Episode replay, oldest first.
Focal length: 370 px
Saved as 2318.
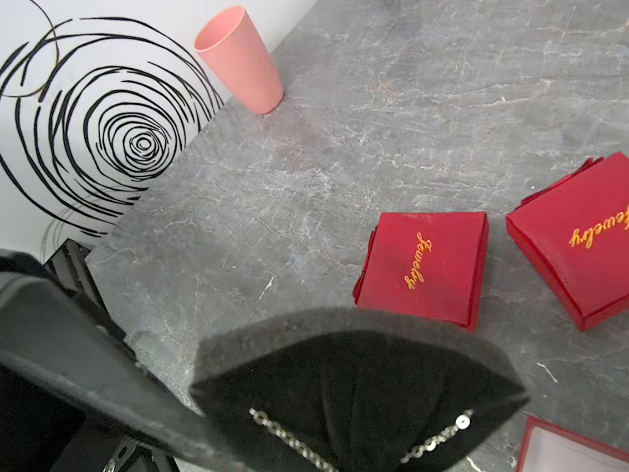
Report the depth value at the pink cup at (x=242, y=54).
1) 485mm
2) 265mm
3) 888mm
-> 1
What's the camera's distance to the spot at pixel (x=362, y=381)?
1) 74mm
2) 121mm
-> 1
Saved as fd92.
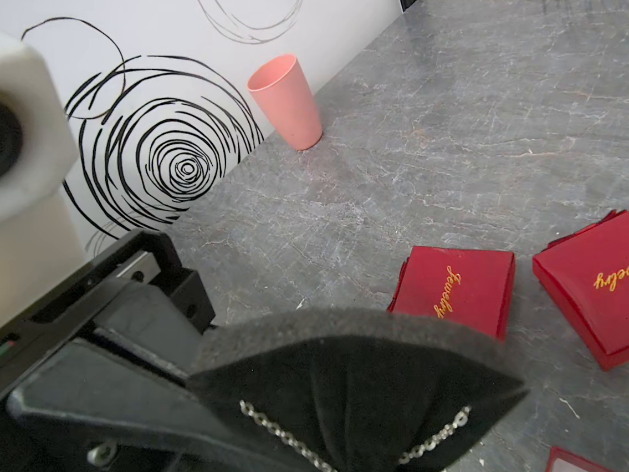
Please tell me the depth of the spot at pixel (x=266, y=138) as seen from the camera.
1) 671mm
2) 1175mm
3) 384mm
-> 1
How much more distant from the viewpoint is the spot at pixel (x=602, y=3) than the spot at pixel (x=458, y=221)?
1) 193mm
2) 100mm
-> 2
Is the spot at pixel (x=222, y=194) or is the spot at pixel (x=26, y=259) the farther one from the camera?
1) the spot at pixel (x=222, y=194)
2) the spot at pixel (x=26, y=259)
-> 1
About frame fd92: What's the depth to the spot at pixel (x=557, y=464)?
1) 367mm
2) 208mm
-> 2
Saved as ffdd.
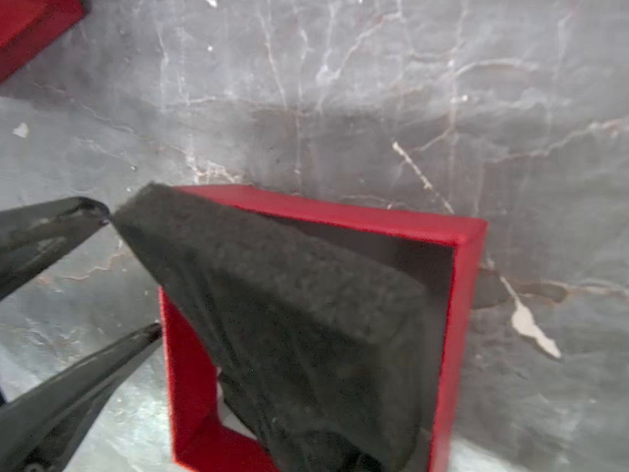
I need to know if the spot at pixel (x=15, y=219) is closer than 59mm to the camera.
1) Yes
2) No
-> 2
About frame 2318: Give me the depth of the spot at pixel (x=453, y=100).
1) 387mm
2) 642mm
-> 1
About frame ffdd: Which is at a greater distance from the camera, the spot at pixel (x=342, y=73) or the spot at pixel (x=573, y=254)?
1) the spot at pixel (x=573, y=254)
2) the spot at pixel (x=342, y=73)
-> 2
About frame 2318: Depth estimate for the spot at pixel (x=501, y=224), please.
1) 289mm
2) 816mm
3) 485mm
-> 1
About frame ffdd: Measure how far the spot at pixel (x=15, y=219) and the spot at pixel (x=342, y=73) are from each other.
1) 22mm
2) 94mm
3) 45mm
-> 2
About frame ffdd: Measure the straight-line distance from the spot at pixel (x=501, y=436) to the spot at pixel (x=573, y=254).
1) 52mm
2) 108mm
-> 1
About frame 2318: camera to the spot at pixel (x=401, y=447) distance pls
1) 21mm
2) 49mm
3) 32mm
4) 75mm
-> 4
